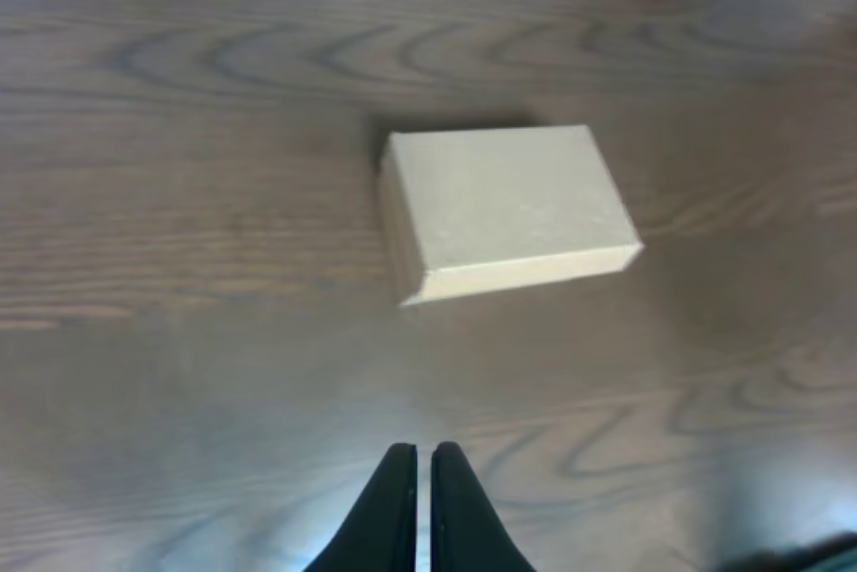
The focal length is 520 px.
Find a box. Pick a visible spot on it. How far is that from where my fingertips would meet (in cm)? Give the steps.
Where the fingertips would meet: pixel (416, 469), depth ≈ 9.5 cm
Box: pixel (502, 207), depth ≈ 44.8 cm
Ahead = object depth - fingertip depth = 44.8 - 9.5 = 35.3 cm
Right of the fingertips ≈ 7.1 cm
Down from the fingertips ≈ -10.2 cm
Distance = sqrt(ahead^2 + right^2 + down^2) = sqrt(35.3^2 + 7.1^2 + (-10.2)^2) = 37.4 cm
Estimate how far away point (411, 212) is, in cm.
43.0
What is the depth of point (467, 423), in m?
0.52
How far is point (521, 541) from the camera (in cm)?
50.4
